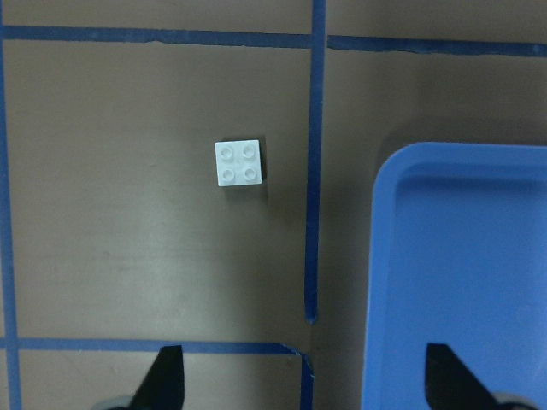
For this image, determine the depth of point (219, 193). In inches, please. 12 inches.
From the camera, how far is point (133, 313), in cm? 32 centimeters, roughly.
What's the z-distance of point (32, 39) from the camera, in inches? The camera is 12 inches from point (32, 39).
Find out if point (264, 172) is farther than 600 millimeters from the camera No.
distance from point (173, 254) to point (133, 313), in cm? That's roughly 6 centimeters.
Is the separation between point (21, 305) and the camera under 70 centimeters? Yes.
